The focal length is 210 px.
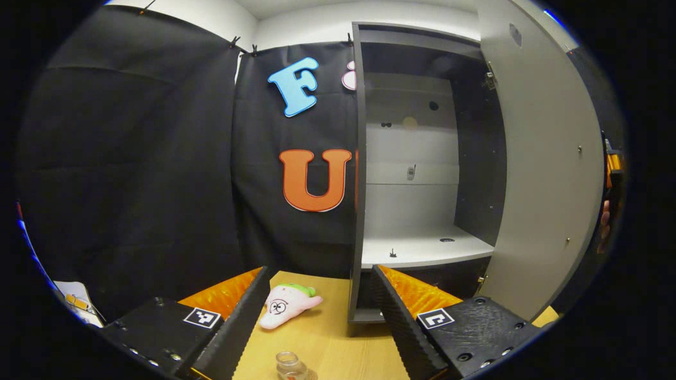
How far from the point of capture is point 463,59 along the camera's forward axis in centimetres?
32.7

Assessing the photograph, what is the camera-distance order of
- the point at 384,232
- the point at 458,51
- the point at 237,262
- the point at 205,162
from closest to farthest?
the point at 458,51
the point at 384,232
the point at 205,162
the point at 237,262

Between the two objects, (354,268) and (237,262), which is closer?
(354,268)

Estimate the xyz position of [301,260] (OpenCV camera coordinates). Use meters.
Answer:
(-0.158, 0.358, 0.851)

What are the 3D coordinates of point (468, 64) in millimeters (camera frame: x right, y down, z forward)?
(339, -351, 347)

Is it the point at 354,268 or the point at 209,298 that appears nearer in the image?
the point at 209,298

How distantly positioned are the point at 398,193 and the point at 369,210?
10.4 centimetres

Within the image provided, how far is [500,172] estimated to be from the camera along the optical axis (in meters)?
0.350

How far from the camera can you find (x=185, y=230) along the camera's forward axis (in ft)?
2.089

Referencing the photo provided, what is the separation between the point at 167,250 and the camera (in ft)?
1.822

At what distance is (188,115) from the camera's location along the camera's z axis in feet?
1.963

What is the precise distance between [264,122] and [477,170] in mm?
827

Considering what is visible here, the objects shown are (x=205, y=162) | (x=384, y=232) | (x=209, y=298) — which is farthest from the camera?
(x=205, y=162)

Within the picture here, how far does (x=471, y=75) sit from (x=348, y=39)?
67.8 cm

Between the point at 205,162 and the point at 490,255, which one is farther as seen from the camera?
the point at 205,162

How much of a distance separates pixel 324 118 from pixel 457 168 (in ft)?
1.790

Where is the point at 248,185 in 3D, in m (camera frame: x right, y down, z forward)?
(-0.394, -0.021, 0.848)

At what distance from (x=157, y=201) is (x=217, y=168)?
318 mm

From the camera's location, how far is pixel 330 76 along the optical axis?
75.9cm

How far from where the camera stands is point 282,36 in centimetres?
79.7

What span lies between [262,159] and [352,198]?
42.2cm

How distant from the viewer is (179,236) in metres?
0.611

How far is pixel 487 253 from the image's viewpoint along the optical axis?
34.9 cm
